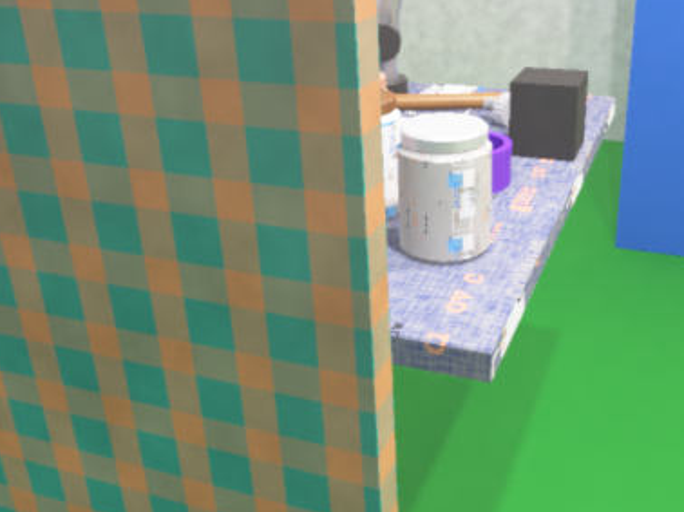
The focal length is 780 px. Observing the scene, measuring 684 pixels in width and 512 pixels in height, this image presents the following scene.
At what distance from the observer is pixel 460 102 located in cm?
115.9

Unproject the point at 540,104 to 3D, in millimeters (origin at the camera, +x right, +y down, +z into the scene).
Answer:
(243, -187, 927)

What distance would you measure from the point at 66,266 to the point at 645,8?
2.182 metres

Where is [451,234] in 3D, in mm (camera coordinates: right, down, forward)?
(100, -20, 699)

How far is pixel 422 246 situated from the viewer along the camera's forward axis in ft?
2.341

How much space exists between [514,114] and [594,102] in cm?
30.1

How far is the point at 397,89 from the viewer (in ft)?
3.990

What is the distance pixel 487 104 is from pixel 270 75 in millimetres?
854

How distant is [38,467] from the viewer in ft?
1.532

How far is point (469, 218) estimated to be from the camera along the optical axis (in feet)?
2.284

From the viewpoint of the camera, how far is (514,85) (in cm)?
93.1

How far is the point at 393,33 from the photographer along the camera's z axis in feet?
3.863

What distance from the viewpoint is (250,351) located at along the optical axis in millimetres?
359

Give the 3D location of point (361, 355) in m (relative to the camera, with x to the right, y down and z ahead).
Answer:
(0.009, 0.042, 0.333)

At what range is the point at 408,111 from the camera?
118.1cm
